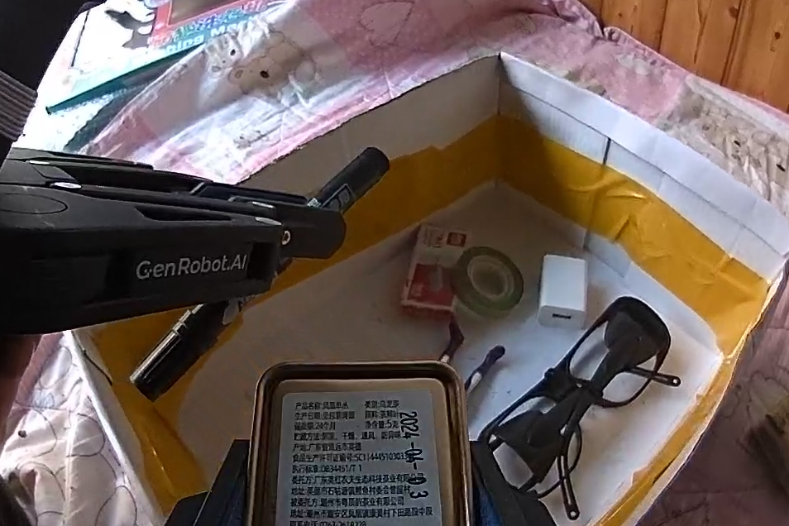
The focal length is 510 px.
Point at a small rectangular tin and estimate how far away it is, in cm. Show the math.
Location: (362, 469)
Opposite edges: (248, 466), (471, 466)
Size in pixels = 471 - 248 = 223 px
Physical size ~ 4.7 cm
Depth = focal length * physical size / size in pixels = 510 * 4.7 / 223 = 10.7 cm
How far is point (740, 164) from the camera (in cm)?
37.9
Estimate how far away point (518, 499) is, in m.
0.094
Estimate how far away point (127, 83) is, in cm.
53.0
